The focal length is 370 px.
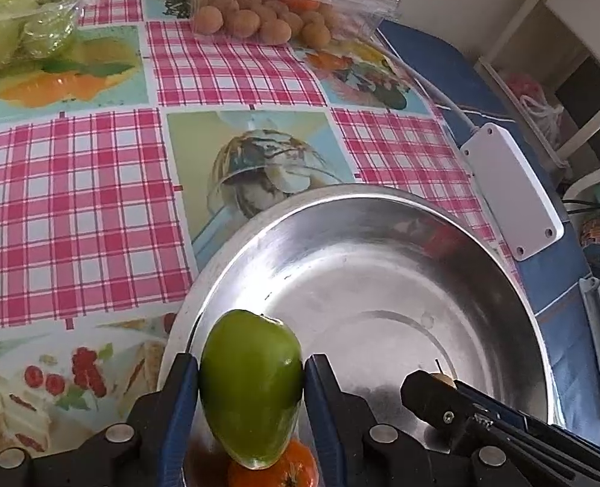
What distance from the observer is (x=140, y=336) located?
0.152 meters

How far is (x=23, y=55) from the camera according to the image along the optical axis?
0.582 ft

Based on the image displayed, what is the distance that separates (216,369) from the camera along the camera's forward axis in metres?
0.113

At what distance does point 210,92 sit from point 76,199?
0.386 feet

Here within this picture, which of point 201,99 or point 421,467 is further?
point 201,99

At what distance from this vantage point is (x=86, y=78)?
0.203 meters

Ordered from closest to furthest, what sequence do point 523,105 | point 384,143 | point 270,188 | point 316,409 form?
point 316,409
point 270,188
point 384,143
point 523,105

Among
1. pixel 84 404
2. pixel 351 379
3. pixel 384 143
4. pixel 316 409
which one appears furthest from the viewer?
pixel 384 143

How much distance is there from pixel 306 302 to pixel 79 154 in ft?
0.496

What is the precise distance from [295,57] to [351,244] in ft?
0.622

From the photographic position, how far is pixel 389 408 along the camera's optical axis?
0.599 ft

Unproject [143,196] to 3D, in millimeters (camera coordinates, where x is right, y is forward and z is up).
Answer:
(-82, 183, 26)

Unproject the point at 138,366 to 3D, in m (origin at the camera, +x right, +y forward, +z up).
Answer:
(-0.070, 0.146, -0.054)

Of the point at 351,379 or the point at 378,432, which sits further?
the point at 351,379

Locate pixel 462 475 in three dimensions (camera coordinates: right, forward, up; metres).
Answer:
(0.040, 0.068, -0.052)

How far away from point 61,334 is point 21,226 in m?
0.062

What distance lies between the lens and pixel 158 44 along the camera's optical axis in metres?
0.249

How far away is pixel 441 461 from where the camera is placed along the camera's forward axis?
0.238 ft

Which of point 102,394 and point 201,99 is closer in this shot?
point 102,394

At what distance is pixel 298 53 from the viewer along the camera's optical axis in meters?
0.305

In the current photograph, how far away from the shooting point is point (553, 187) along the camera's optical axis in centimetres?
39.7

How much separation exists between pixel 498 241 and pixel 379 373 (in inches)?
6.97

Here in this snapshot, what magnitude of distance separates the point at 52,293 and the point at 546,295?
37.7 cm
